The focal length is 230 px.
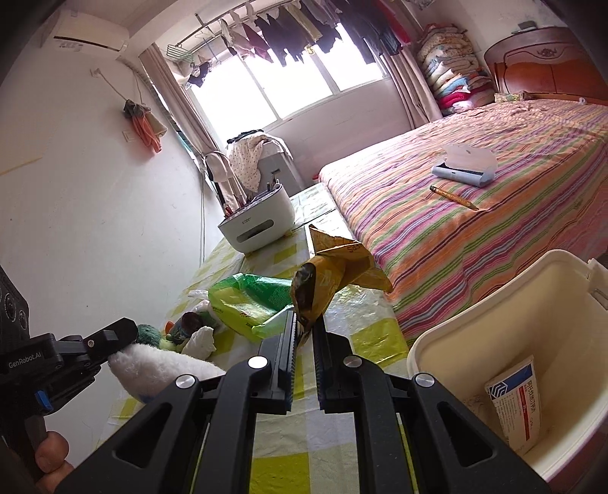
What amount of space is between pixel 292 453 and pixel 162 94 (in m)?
2.189

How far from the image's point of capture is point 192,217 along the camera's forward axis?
1.302 m

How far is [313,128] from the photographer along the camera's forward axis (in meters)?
2.424

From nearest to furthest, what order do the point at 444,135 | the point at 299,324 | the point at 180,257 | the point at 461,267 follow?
1. the point at 299,324
2. the point at 461,267
3. the point at 444,135
4. the point at 180,257

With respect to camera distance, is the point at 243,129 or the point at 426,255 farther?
the point at 243,129

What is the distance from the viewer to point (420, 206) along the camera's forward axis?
37.6 centimetres

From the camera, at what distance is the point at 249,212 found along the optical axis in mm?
567

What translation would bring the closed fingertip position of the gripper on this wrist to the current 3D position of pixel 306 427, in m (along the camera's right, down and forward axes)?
(0.001, 0.104, 0.029)

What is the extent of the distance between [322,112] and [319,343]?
9.365 ft

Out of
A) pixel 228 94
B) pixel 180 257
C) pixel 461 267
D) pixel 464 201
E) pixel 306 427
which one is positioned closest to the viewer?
pixel 306 427

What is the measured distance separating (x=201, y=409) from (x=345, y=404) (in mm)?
50

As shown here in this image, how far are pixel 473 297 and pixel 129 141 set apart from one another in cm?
153.3

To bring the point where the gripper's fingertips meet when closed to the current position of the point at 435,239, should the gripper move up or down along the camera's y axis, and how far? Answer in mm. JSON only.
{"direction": "up", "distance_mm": 63}

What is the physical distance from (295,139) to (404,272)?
261.2cm

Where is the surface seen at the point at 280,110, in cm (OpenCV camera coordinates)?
(-28.2, -175.1, 234.9)

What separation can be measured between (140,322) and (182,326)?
55.7 cm

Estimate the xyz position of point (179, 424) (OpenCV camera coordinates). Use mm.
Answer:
(-35, 46, 46)

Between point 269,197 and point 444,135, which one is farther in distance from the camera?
point 444,135

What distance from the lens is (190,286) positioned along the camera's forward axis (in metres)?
0.705

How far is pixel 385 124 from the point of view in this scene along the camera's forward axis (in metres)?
2.367

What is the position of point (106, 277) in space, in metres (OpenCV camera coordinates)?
(-0.700, 0.069, 0.609)

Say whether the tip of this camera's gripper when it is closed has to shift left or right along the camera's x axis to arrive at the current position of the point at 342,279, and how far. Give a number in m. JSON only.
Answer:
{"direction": "right", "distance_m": 0.018}

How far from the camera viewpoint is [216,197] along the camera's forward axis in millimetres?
1724

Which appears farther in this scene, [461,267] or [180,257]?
[180,257]

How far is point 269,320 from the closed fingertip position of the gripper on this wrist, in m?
0.137

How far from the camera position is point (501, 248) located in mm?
260

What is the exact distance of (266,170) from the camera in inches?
82.18
